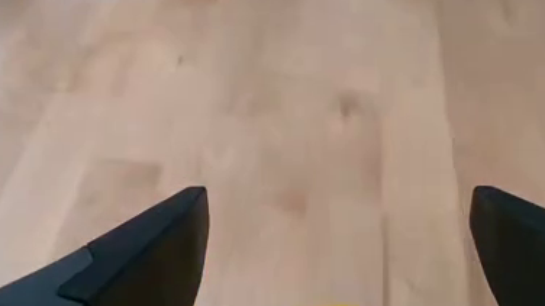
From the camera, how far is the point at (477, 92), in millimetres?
341

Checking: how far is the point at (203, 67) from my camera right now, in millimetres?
355

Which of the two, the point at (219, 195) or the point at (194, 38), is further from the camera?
point at (194, 38)

